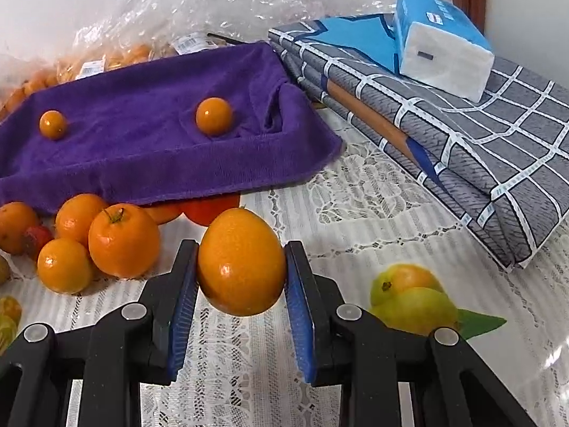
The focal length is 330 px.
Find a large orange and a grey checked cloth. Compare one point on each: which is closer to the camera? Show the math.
Large orange: pixel (239, 259), depth ≈ 10.2 cm
Grey checked cloth: pixel (514, 158), depth ≈ 16.0 cm
Comparison: 10.2 < 16.0
Answer: large orange
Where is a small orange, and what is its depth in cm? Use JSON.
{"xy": [124, 242], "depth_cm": 16.1}
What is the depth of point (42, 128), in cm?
31.0
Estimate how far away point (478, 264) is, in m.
0.142
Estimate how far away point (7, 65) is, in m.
0.394
